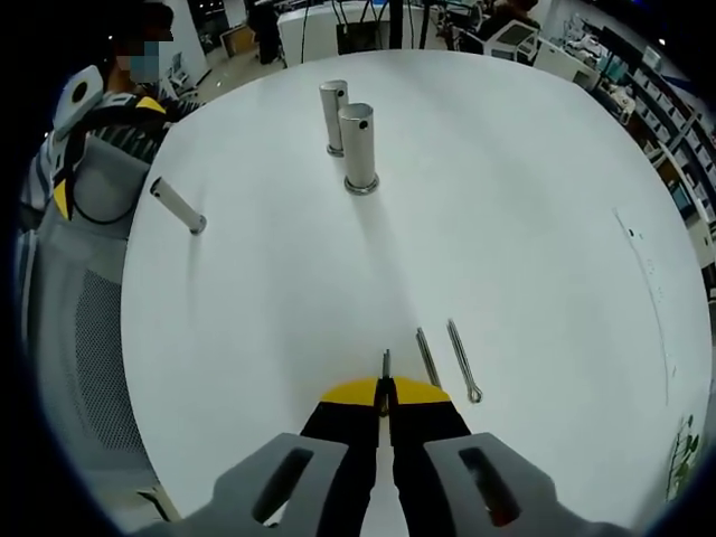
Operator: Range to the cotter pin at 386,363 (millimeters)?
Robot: 125
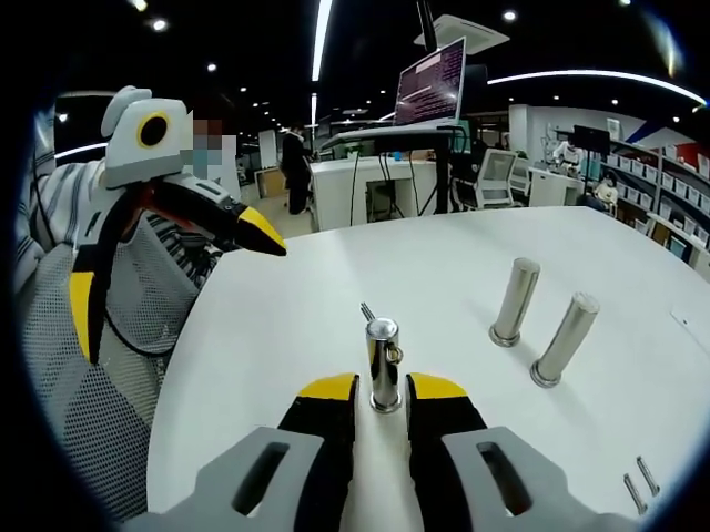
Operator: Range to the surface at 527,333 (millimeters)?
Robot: 157
